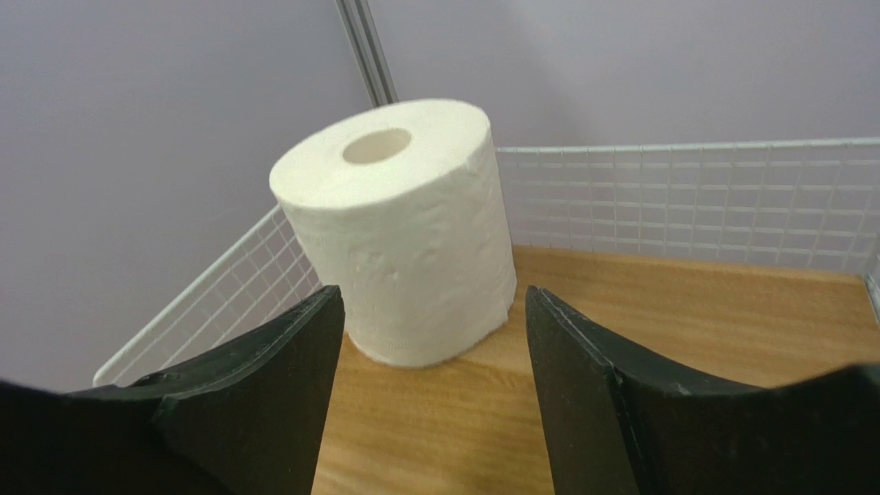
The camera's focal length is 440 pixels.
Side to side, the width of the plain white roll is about 9.5 centimeters.
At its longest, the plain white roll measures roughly 13.7 centimeters.
